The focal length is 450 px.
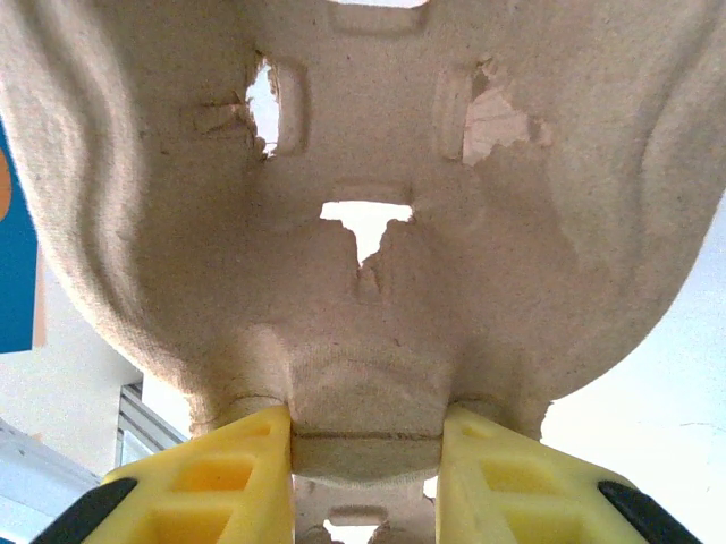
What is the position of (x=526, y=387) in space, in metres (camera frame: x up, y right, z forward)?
(-0.022, 0.032, 0.086)

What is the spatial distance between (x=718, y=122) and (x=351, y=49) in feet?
0.203

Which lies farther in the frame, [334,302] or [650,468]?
[650,468]

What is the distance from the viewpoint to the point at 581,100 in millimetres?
72

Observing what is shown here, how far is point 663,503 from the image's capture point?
0.840 ft

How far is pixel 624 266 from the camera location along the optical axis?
74mm

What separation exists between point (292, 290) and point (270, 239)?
0.013 metres

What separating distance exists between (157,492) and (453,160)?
3.14 inches

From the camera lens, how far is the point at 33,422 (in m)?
0.625

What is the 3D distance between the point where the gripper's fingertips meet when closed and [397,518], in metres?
0.029

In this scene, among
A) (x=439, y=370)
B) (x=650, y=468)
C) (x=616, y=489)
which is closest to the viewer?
(x=616, y=489)

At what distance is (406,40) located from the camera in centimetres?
8.5

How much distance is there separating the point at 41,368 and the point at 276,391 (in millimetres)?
693

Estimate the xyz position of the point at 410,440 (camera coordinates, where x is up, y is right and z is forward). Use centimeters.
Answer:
(-3.2, 0.9, 8.4)

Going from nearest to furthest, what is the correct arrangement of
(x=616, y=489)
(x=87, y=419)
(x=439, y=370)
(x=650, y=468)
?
1. (x=616, y=489)
2. (x=439, y=370)
3. (x=650, y=468)
4. (x=87, y=419)

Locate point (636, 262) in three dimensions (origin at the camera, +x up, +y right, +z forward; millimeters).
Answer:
(2, 46, 73)

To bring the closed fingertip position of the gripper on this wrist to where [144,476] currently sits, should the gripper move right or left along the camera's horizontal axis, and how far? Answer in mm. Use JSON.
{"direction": "left", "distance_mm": 33}

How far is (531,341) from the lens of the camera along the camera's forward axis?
0.276ft

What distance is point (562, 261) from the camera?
8.2 centimetres

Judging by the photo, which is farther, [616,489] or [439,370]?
[439,370]

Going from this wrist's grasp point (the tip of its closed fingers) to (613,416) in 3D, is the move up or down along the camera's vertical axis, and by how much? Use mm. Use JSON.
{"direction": "down", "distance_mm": 55}

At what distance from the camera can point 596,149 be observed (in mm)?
71

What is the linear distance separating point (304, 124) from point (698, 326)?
259 mm

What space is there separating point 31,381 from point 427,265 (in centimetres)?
71.8

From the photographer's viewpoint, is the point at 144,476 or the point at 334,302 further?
the point at 334,302

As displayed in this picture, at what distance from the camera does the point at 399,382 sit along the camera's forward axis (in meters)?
0.081

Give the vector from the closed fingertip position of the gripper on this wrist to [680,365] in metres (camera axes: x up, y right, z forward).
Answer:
(-0.020, 0.180, 0.157)
